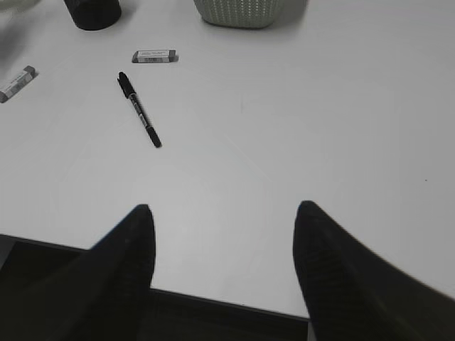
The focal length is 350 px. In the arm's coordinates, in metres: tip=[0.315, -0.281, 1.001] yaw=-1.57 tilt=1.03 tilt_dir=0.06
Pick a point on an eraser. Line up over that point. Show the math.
Eraser: pixel (152, 56)
Where the gripper would land: (246, 330)
Gap right in the picture ≈ -0.114 m
Gap up in the picture ≈ 0.350 m
Picture right, in the arm's axes = (cos(yaw), sin(yaw)) = (cos(-1.57), sin(-1.57)) = (0.001, -1.000)
Picture up, in the arm's axes = (-sin(yaw), cos(yaw)) = (1.000, 0.001)
Move = gap right * picture right + gap up * picture up = -0.114 * (0.001, -1.000) + 0.350 * (1.000, 0.001) = (0.350, 0.114) m
Goal = tip + move = (0.315, -0.281) + (0.350, 0.114) = (0.665, -0.167) m
Distance to move = sqrt(0.350^2 + 0.114^2) = 0.368 m
Lined up already (within 0.02 m)? 0.368 >= 0.02, so no
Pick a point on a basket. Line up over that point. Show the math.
Basket: pixel (234, 13)
Where the gripper would land: (246, 330)
Gap right in the picture ≈ 0.005 m (as if seen from straight overhead; perspective puts the point's pixel left of the landing spot)
Gap up in the picture ≈ 0.405 m
Picture right, in the arm's axes = (cos(yaw), sin(yaw)) = (cos(-1.57), sin(-1.57)) = (0.001, -1.000)
Picture up, in the arm's axes = (-sin(yaw), cos(yaw)) = (1.000, 0.001)
Move = gap right * picture right + gap up * picture up = 0.005 * (0.001, -1.000) + 0.405 * (1.000, 0.001) = (0.405, -0.005) m
Goal = tip + move = (0.315, -0.281) + (0.405, -0.005) = (0.720, -0.286) m
Distance to move = sqrt(0.405^2 + (-0.005)^2) = 0.405 m
Lined up already (within 0.02 m)? 0.405 >= 0.02, so no
